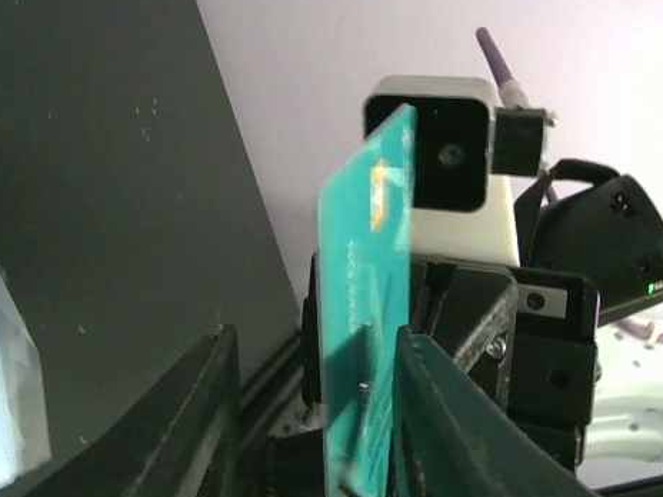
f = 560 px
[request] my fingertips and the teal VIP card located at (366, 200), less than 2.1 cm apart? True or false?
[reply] False
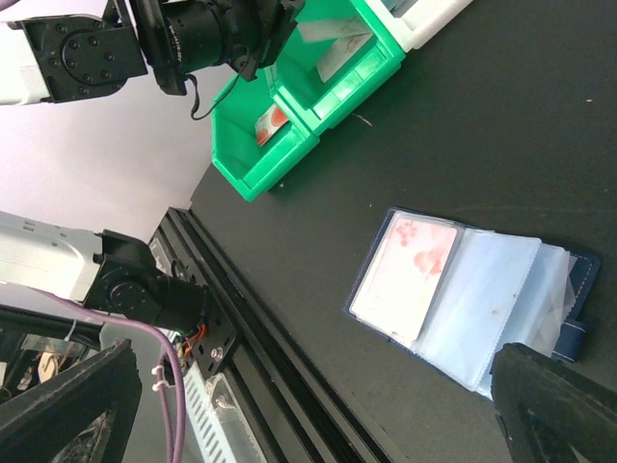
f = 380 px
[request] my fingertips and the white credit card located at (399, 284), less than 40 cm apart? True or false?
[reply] True
